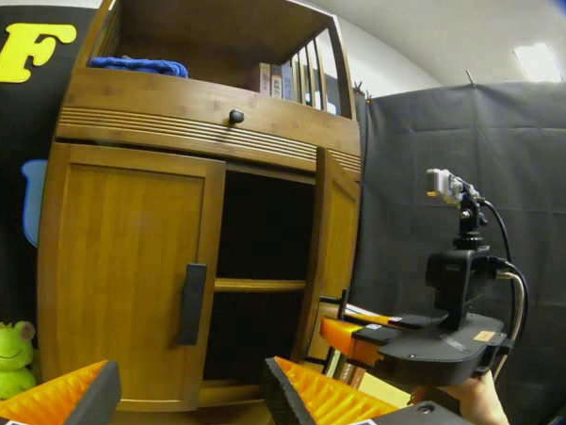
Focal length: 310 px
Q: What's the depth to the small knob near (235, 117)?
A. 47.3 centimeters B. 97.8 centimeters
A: A. 47.3 centimeters
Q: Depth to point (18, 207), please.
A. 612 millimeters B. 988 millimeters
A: A. 612 millimeters
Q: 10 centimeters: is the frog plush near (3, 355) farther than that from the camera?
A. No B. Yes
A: B. Yes
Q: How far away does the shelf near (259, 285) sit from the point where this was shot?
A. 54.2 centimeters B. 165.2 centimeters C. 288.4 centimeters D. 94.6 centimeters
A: A. 54.2 centimeters
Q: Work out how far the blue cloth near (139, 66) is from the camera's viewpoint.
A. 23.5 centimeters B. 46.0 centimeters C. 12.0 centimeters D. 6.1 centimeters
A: B. 46.0 centimeters
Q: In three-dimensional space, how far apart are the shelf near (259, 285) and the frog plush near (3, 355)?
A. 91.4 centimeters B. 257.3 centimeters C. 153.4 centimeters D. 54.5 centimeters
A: D. 54.5 centimeters
